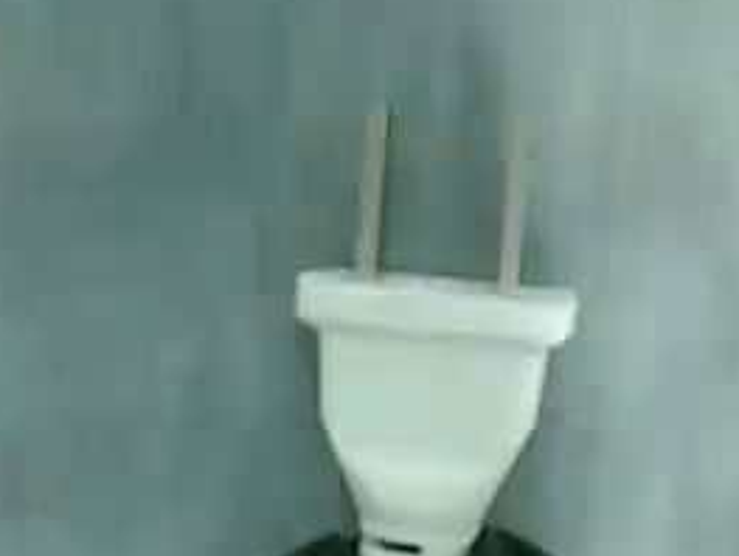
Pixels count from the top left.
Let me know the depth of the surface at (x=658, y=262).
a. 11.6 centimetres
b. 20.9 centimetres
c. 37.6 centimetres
a

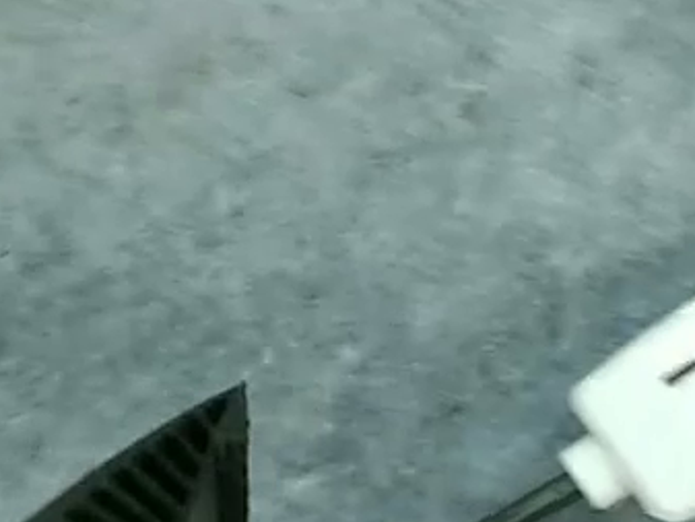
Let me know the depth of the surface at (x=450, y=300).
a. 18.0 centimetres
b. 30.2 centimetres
a

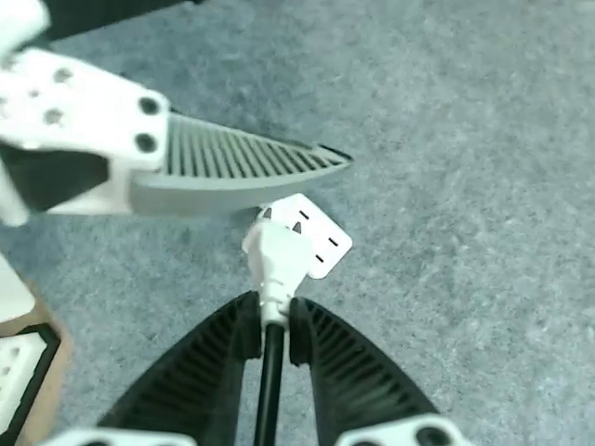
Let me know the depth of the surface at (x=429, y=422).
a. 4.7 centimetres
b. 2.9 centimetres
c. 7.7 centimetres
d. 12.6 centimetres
c

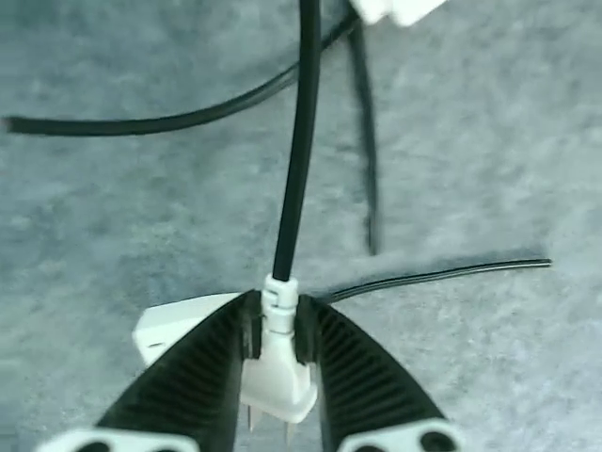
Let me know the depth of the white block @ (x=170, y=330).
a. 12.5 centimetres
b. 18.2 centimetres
b

